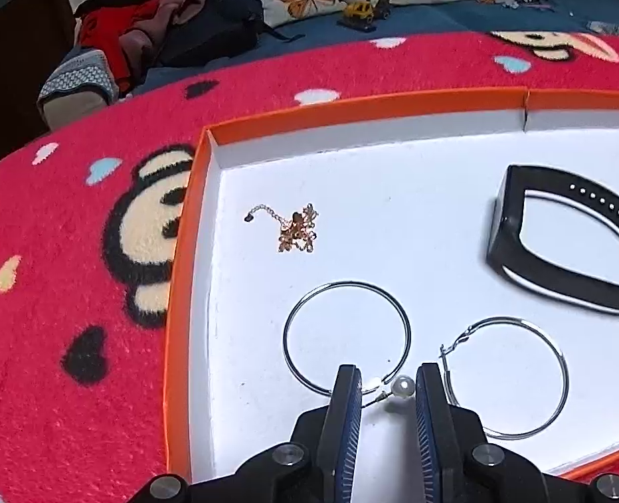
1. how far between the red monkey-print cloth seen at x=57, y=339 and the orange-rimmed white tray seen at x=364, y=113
20.4 cm
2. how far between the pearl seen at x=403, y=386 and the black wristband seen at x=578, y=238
11.3 cm
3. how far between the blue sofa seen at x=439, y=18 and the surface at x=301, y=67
117.1 cm
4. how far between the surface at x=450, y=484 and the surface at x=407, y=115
19.0 cm
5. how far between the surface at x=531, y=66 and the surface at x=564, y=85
3.6 cm
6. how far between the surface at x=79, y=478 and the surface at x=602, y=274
25.2 cm
